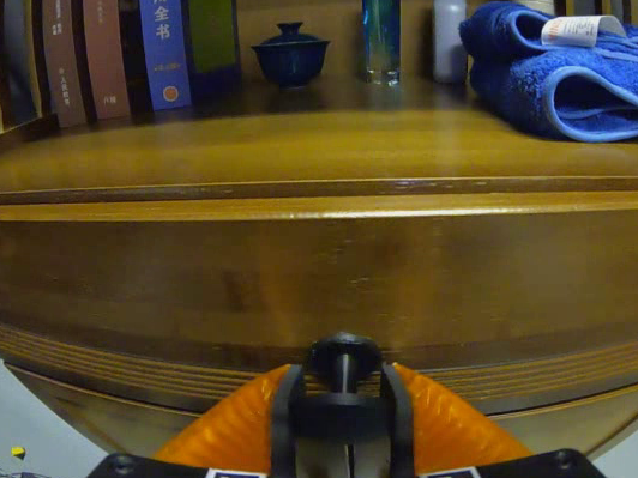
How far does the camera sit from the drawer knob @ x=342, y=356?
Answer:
12.4 cm
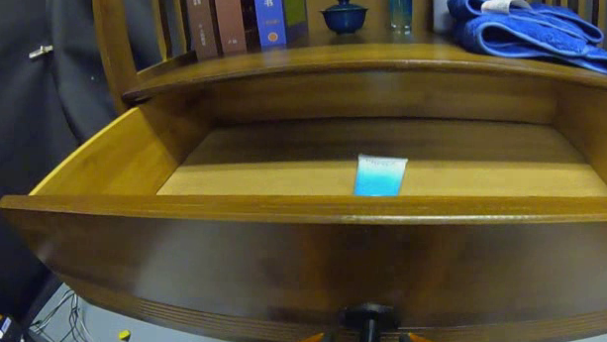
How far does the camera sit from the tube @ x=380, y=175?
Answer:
27.8 cm
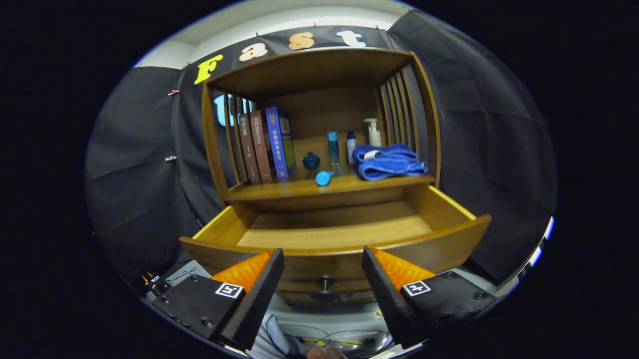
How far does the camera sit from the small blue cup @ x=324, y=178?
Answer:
38.8 cm
